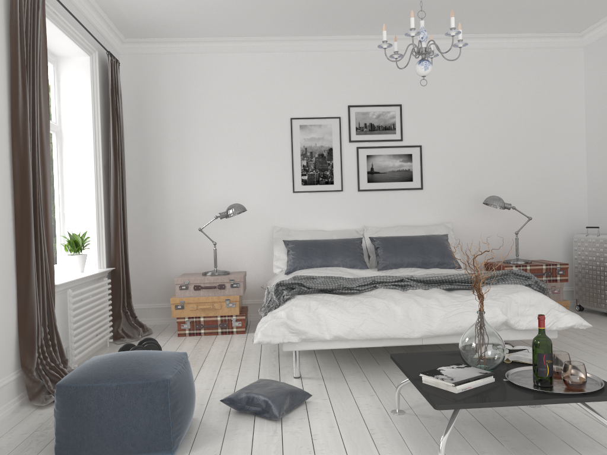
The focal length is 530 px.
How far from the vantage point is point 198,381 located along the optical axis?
11.6 ft

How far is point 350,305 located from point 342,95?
2.97 metres

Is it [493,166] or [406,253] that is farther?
[493,166]

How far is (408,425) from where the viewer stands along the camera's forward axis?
2.68 m

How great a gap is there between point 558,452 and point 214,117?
450 centimetres

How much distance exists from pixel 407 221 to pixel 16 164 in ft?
12.8

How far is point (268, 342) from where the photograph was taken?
3285 mm

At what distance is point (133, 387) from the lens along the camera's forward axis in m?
2.34

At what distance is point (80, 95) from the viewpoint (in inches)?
188

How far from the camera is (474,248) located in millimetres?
5836

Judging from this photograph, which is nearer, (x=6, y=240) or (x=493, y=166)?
(x=6, y=240)

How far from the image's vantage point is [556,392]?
2.13 metres

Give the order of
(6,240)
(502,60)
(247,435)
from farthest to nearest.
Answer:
(502,60), (6,240), (247,435)

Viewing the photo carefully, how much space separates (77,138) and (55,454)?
3178mm

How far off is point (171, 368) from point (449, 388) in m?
1.28

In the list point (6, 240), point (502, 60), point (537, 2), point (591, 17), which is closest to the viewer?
point (6, 240)

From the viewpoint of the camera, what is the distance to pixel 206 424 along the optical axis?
2.77 m

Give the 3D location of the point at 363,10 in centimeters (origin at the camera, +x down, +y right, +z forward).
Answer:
(-205, 56, 498)

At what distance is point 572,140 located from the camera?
19.3 ft

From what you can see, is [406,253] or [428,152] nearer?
[406,253]

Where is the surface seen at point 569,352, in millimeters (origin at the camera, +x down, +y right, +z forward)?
(942, 2008, 3970)

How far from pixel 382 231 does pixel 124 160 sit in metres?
2.72

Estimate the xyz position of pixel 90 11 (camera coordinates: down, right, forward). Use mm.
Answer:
(-1906, -1880, 4638)
